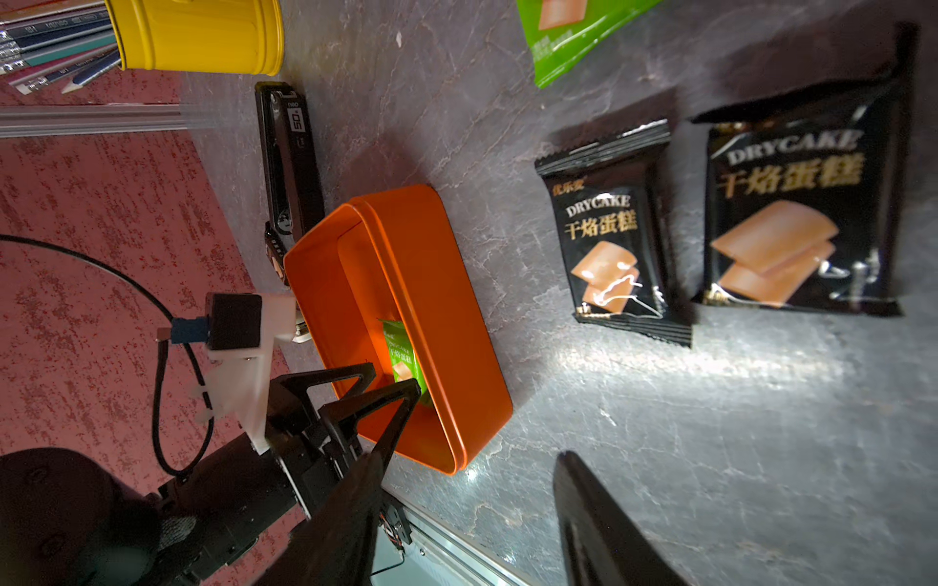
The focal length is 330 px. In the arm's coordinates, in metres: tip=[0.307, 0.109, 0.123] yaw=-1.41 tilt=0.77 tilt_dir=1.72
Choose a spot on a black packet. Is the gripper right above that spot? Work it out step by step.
Black packet: at (601, 179)
Spot straight below the gripper: (612, 327)
Offset right in the image ~ -0.015 m
Offset up in the image ~ 0.064 m
Image right, in the arm's axes = (cos(yaw), sin(yaw)) = (cos(-1.41), sin(-1.41)) = (0.160, -0.987)
Image up, in the arm's axes = (-sin(yaw), cos(yaw)) = (0.987, 0.160)
Move = offset right * image right + offset up * image up = -0.015 * (0.160, -0.987) + 0.064 * (0.987, 0.160) = (0.061, 0.025) m
Goal = tip + move = (0.307, 0.109) + (0.061, 0.025) = (0.368, 0.134) m
Length of the move = sqrt(0.061**2 + 0.025**2) = 0.066 m
Lined up (within 0.02 m)? 0.066 >= 0.02, so no
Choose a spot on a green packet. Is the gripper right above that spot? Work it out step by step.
Green packet: at (564, 25)
Spot straight below the gripper: (612, 327)
Offset right in the image ~ -0.038 m
Offset up in the image ~ 0.116 m
Image right, in the arm's axes = (cos(yaw), sin(yaw)) = (cos(-1.41), sin(-1.41)) = (0.160, -0.987)
Image up, in the arm's axes = (-sin(yaw), cos(yaw)) = (0.987, 0.160)
Move = offset right * image right + offset up * image up = -0.038 * (0.160, -0.987) + 0.116 * (0.987, 0.160) = (0.108, 0.056) m
Goal = tip + move = (0.307, 0.109) + (0.108, 0.056) = (0.415, 0.165) m
Length of the move = sqrt(0.108**2 + 0.056**2) = 0.122 m
Lined up (within 0.02 m)? 0.122 >= 0.02, so no
